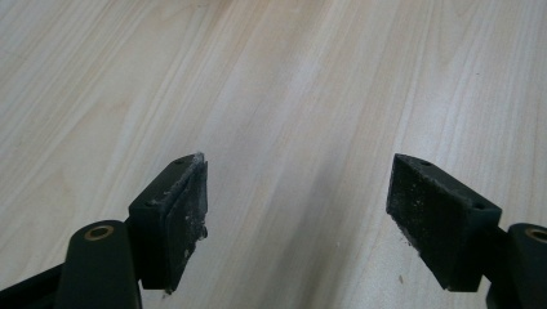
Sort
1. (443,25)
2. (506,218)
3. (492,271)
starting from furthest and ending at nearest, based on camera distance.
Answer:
(443,25) → (506,218) → (492,271)

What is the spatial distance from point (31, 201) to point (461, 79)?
25.7 centimetres

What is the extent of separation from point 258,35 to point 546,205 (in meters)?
0.186

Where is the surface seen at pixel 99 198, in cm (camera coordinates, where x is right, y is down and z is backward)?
(-9.4, 2.5, -15.2)

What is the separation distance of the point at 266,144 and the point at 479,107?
0.125 meters

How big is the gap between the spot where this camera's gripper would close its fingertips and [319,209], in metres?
0.043

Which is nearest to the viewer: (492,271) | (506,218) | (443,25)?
(492,271)

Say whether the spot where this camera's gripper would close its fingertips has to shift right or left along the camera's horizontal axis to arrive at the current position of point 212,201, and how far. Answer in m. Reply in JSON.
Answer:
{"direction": "left", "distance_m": 0.043}

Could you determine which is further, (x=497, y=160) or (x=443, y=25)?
(x=443, y=25)

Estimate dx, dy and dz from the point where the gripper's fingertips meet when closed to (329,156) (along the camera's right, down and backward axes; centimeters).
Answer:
(2.1, -0.5, -4.2)

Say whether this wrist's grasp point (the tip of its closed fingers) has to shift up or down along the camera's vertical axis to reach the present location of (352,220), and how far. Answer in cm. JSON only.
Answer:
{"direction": "down", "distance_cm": 2.8}

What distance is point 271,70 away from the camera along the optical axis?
0.566 ft

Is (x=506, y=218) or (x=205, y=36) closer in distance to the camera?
(x=506, y=218)

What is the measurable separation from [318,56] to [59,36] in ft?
0.566

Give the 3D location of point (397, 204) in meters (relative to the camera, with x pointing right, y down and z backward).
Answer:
(0.043, 0.017, -0.096)

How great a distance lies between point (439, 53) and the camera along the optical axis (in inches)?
6.78

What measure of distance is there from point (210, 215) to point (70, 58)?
0.141 meters

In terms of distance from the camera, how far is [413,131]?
0.157 m

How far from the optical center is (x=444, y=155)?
0.501 feet

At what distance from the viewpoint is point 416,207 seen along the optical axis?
3.40 inches

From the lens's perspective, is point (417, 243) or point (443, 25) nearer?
point (417, 243)

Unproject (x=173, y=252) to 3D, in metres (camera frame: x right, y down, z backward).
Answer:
(-0.026, 0.026, -0.072)

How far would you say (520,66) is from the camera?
0.168 m

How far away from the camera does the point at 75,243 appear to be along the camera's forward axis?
0.206ft

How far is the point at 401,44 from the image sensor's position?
17.5cm

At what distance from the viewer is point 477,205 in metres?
0.068

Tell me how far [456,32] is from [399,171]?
0.138m
